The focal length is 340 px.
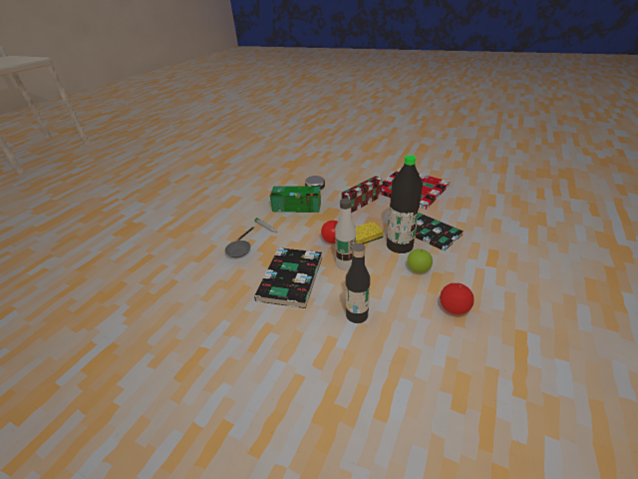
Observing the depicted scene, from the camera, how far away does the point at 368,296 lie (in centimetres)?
84.2

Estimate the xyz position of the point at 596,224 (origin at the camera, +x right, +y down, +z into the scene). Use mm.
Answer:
(951, -53, 1163)

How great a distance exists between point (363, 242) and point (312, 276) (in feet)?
0.786

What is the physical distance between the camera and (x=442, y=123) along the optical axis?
199.5 cm

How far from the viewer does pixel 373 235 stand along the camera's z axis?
1.136 m

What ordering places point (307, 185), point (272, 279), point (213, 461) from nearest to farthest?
point (213, 461)
point (272, 279)
point (307, 185)

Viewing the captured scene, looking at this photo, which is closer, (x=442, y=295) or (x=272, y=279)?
(x=442, y=295)

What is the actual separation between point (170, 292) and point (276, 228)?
16.52 inches

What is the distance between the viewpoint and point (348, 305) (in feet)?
2.822

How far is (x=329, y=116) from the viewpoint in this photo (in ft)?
7.213

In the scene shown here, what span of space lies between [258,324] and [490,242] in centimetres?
78.4

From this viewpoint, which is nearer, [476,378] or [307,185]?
[476,378]

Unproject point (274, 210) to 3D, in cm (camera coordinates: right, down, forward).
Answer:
(-17.3, -11.5, 132.3)

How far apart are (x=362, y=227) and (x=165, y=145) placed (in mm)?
1380

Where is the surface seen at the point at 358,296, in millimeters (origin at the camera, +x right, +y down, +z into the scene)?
(95, 139, 822)

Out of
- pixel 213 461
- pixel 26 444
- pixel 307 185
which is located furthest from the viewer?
pixel 307 185

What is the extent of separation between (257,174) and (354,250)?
97.3 cm

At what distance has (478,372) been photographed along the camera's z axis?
76.0cm

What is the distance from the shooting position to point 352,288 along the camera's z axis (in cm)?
81.1

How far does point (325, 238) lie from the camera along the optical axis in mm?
1118

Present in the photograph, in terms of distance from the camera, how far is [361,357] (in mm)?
805

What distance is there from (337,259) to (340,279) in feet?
0.207
